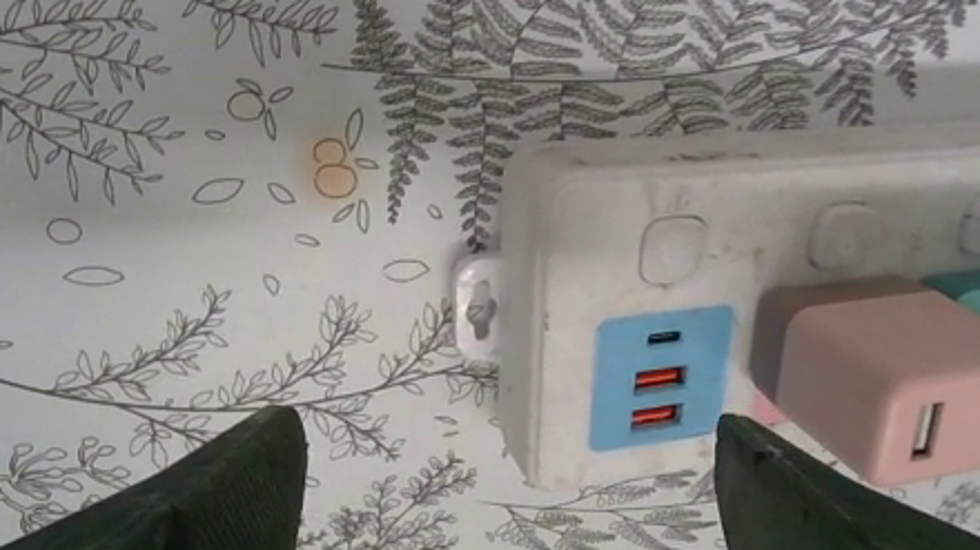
Ignoring sideways offset, the white power strip is ahead of the fingertips along the approach axis by 50 mm.
The left/right displacement of the white power strip relative to the tool tip is 28 mm to the right.
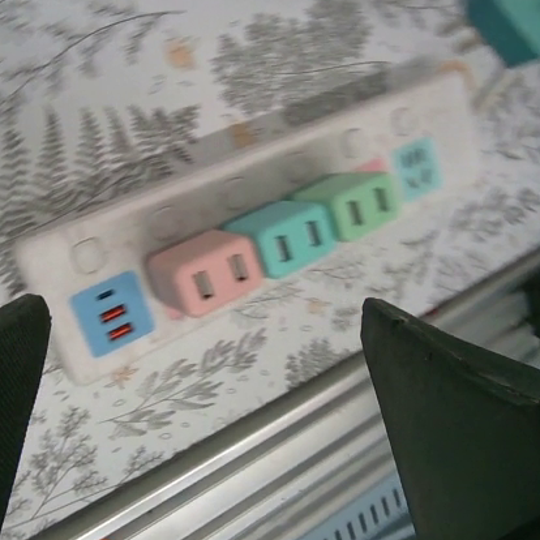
Ignoring sideways offset, the white power strip at (68,257) is ahead of the fingertips along the approach axis by 66 mm.
The left/right displacement of the white power strip at (68,257) relative to the tool tip is 63 mm to the left.
